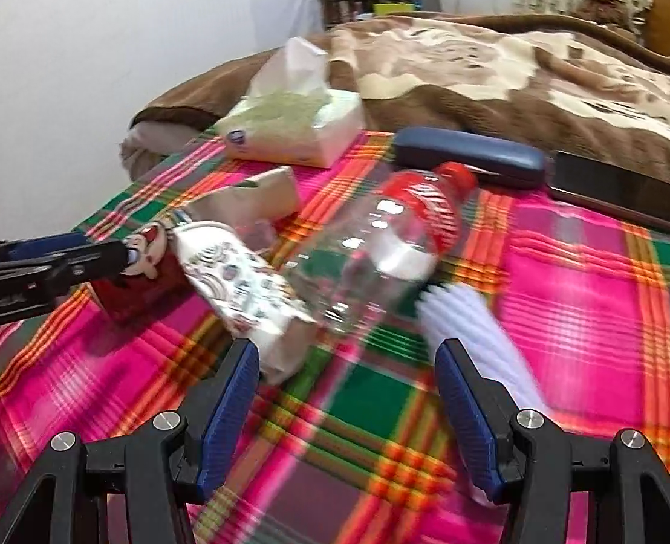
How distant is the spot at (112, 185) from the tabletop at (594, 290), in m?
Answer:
about 1.522 m
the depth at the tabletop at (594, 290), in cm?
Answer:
about 19.9 cm
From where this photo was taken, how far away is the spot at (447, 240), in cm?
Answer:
about 20.9 cm
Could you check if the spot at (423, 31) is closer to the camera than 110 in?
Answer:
yes
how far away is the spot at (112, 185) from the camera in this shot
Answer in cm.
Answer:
about 125.2 cm
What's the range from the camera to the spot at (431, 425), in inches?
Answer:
about 6.4 in
